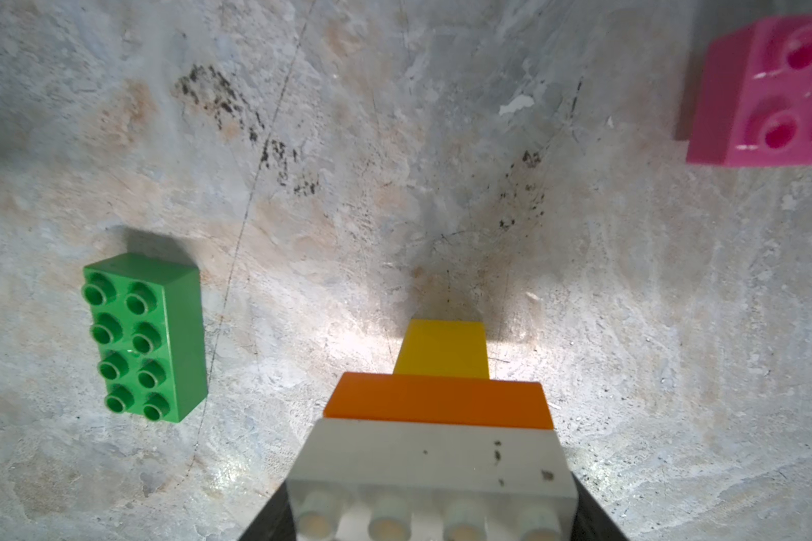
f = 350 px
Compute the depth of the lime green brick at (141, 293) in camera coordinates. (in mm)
about 129 millimeters
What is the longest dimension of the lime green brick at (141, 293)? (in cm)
about 6.7 centimeters
